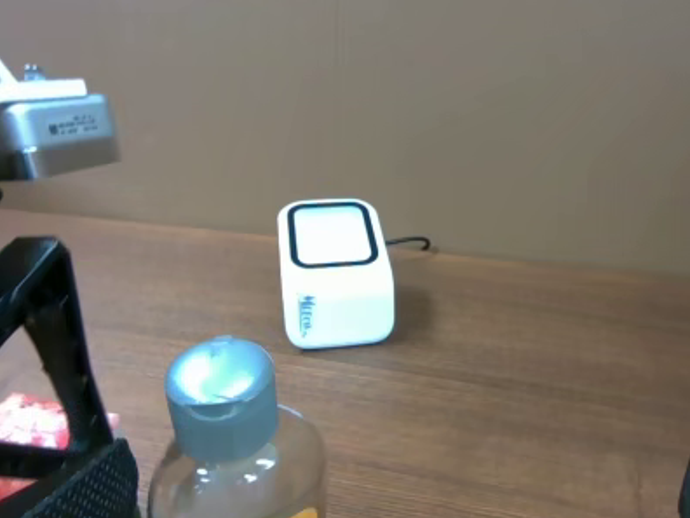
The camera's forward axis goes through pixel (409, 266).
Determine the 3D coordinates of the bottle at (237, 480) in the camera frame, defined as x forward, y right, z down, and express them in meters. Answer: (0.168, -0.051, 0.064)
where is the white barcode scanner relative to the camera? answer as x, y, z in meters, using x forward, y right, z down. Answer: (0.464, -0.060, 0.000)
